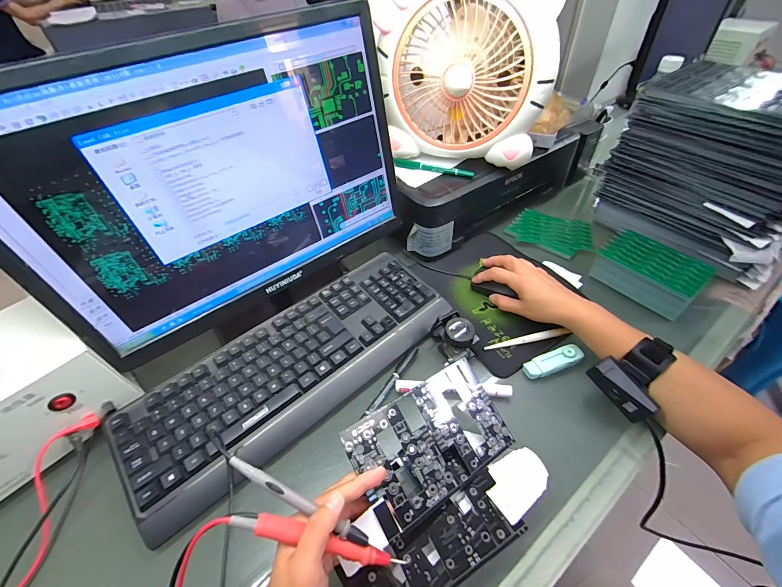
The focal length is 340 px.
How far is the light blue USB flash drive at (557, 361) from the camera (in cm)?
43.5
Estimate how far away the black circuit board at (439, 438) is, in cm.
34.5
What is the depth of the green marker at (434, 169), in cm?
56.4
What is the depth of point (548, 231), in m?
0.613
